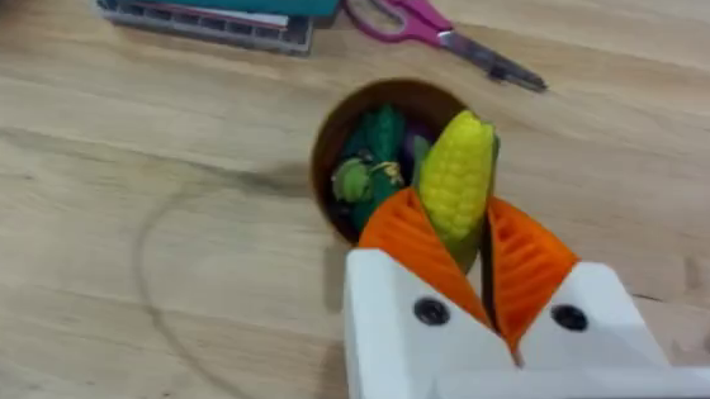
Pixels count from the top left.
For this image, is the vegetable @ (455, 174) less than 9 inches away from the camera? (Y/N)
Y

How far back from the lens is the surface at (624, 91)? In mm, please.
around 493 millimeters

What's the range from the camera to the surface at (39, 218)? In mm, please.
around 414 millimeters

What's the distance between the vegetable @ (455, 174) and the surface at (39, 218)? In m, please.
around 0.408 meters

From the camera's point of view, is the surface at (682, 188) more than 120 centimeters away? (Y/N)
N

